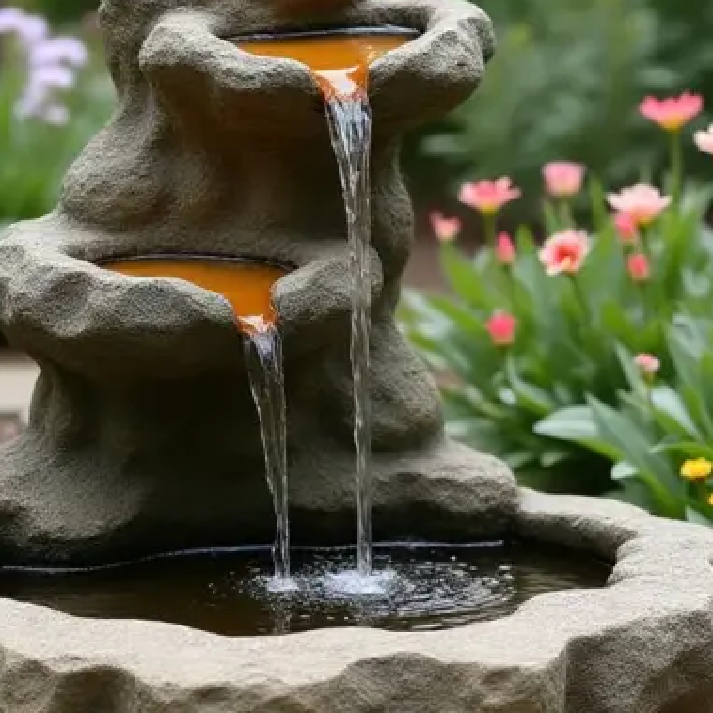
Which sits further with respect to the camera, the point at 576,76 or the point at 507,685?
the point at 576,76

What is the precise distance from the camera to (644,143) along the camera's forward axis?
366 inches

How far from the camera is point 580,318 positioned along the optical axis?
5237mm

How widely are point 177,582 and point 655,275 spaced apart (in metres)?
2.09

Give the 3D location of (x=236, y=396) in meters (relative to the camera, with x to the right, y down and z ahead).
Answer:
(-0.20, 0.07, 3.62)

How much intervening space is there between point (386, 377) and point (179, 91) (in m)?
0.63

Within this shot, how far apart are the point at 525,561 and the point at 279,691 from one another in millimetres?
1036

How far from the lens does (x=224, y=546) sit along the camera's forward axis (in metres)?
3.71

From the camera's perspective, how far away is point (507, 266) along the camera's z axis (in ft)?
17.4

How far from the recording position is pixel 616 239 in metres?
5.37

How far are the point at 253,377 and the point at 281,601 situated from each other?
0.36 m

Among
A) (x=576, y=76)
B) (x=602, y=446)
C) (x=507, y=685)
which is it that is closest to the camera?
(x=507, y=685)

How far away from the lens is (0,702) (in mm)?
2871

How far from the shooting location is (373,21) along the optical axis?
146 inches

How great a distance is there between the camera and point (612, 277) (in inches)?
208

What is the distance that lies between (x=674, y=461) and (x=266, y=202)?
1.34 m

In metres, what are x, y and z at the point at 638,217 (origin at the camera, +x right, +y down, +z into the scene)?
(0.63, -0.31, 4.85)

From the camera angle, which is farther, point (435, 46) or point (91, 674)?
point (435, 46)

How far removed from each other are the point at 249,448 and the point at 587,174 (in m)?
5.88

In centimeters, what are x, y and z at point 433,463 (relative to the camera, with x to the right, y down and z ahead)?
(13, 19, 374)

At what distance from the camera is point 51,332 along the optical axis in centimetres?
334

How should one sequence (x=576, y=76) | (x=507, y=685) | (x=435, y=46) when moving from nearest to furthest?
(x=507, y=685)
(x=435, y=46)
(x=576, y=76)
